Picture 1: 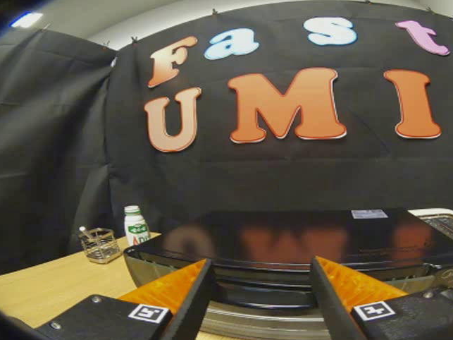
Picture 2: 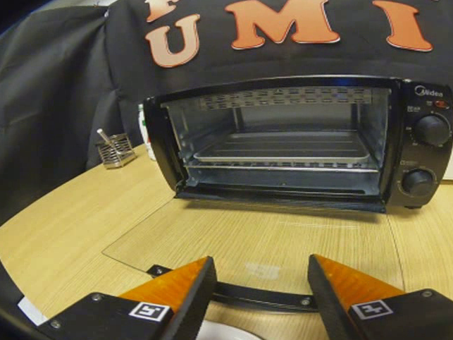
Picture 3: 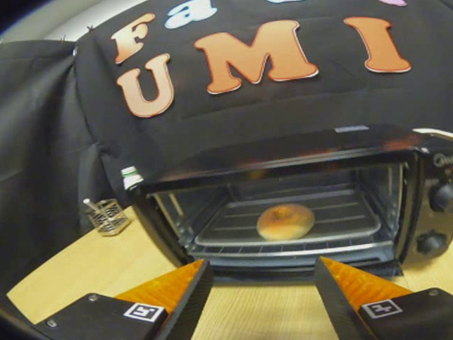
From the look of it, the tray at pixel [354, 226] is 22.6 centimeters from the camera.
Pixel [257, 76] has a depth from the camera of 74.5 centimeters.
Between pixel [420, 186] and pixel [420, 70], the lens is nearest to pixel [420, 186].
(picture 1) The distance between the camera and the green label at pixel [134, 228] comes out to 52.4 centimeters.
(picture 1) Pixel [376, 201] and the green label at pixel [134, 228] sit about 73.5 centimeters from each other.
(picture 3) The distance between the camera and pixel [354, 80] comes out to 63.4 centimeters.
